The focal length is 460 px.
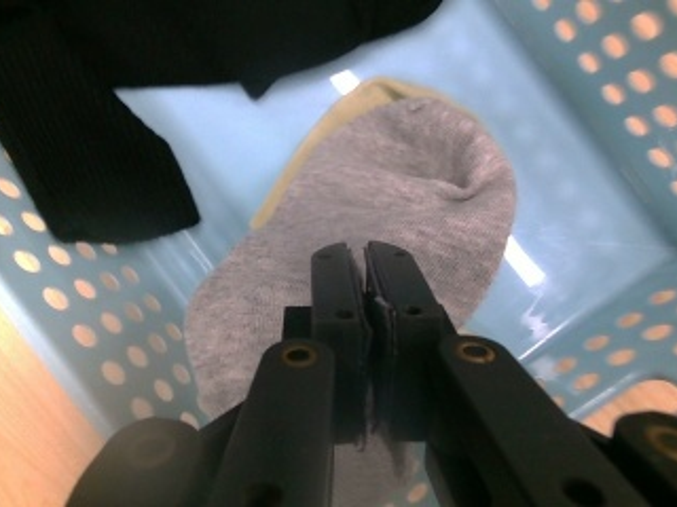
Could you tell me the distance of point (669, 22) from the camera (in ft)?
0.451

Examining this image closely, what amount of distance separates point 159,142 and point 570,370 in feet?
0.639

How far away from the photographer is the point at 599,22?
15.8 centimetres

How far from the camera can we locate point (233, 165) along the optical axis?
205 mm

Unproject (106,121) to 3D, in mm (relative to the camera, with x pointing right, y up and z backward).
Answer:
(-99, 56, -191)

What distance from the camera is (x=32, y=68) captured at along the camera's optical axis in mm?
181

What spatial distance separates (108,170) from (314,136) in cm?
8.7

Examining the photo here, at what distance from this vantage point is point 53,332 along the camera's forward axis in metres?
0.133

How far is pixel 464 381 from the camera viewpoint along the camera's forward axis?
0.064 metres

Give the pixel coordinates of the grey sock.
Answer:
[377,201]

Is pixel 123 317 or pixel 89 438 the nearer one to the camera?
pixel 123 317

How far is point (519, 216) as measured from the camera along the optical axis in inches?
7.91

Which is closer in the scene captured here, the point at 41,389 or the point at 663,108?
the point at 663,108

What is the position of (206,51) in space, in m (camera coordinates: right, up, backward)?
(-0.057, 0.087, -0.195)

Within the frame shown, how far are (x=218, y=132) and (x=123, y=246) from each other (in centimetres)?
6.6

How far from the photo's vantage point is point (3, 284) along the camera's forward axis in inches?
5.05

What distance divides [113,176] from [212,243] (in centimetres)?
5.1

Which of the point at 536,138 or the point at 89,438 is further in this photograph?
the point at 89,438
